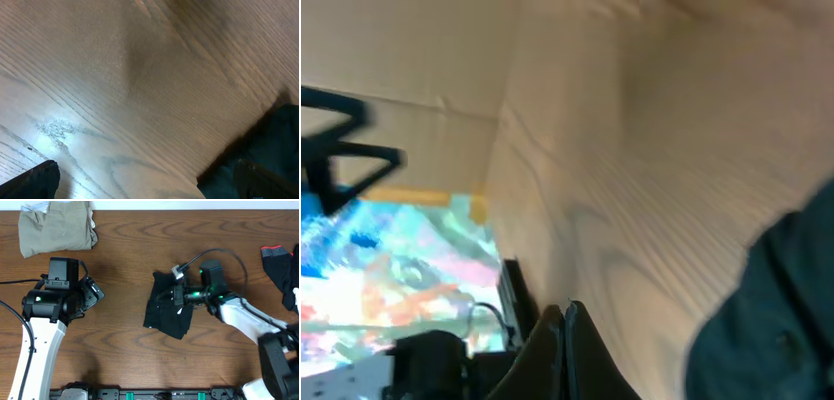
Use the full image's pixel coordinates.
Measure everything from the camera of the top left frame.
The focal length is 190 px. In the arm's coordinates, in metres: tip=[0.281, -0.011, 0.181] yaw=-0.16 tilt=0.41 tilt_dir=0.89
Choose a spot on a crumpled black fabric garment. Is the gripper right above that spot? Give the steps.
Crumpled black fabric garment: pixel (284, 143)
Where the gripper would land: (118, 113)
Offset right in the image ~ 0.274 m
Offset up in the image ~ -0.051 m
Image right, in the arm's axes = (cos(yaw), sin(yaw)) = (cos(-0.16), sin(-0.16)) = (0.987, -0.159)
Image up, in the arm's axes = (-sin(yaw), cos(yaw)) = (0.159, 0.987)
Move = offset right * image right + offset up * image up = 0.274 * (0.987, -0.159) + (-0.051) * (0.159, 0.987) = (0.262, -0.094) m
Goal = tip + move = (0.281, -0.011) + (0.262, -0.094) = (0.543, -0.105) m
Length of the move = sqrt(0.262**2 + (-0.094)**2) = 0.278 m
Lined up (within 0.02 m)? 0.278 >= 0.02, so no
